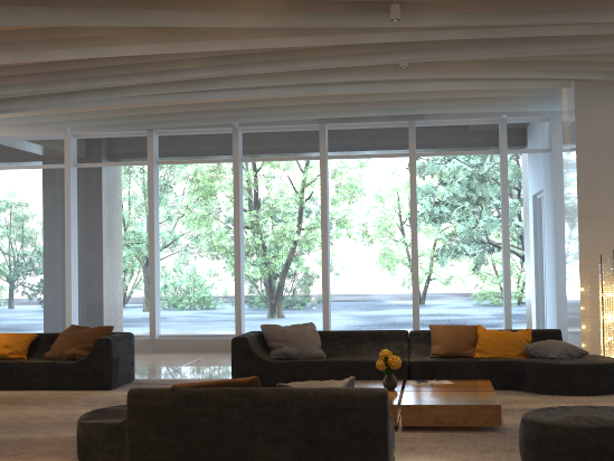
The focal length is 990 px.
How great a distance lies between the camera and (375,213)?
50.7 feet

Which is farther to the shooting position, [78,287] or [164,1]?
[78,287]

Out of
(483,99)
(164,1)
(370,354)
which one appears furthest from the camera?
(483,99)

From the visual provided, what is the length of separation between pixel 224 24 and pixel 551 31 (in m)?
3.15

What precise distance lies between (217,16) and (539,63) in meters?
4.58

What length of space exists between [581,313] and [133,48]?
6.40 metres

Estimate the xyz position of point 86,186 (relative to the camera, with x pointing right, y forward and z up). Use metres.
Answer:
(-3.58, 16.06, 0.72)

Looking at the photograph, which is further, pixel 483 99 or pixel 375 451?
pixel 483 99

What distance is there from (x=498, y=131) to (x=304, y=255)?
3552 millimetres

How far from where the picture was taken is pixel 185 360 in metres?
14.1

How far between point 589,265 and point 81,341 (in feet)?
20.6

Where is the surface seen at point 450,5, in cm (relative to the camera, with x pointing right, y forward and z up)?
(128, 886, 201)

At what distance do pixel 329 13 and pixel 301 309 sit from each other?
24.4 feet

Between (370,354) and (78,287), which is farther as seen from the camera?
(78,287)

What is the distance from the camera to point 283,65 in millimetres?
10878

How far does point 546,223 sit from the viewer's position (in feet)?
49.6

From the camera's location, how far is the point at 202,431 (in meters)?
6.24

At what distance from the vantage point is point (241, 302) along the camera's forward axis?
1546cm

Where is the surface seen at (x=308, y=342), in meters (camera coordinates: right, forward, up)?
(0.01, 10.98, -1.24)

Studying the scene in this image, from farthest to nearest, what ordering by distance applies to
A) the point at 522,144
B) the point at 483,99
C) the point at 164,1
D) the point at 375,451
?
the point at 522,144 > the point at 483,99 > the point at 164,1 > the point at 375,451

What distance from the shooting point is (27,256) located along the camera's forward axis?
16.2 metres

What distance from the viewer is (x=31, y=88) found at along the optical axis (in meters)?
12.0

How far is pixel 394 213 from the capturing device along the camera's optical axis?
50.6 feet
